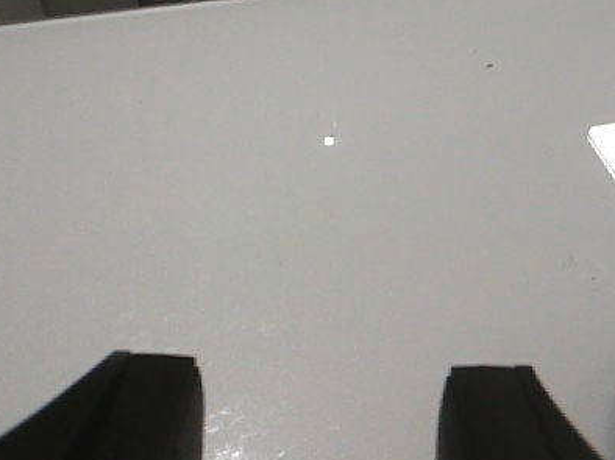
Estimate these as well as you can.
The range from the camera to pixel (x=331, y=138) is 612 millimetres.
The real-world distance between pixel (x=50, y=322) and pixel (x=331, y=138) is approximately 256 millimetres.
The camera is separated from pixel (x=83, y=211) by 565 millimetres.
Looking through the camera, pixel (x=317, y=208) is about 551 millimetres away.
The distance between the lens and pixel (x=156, y=186) is 581 millimetres.
Pixel (x=467, y=230) has a depth from the camera of 522 millimetres.
The image puts pixel (x=50, y=322) at a depth of 487 millimetres.
The distance separating pixel (x=317, y=208) and pixel (x=83, y=211) is roughly 171 millimetres.
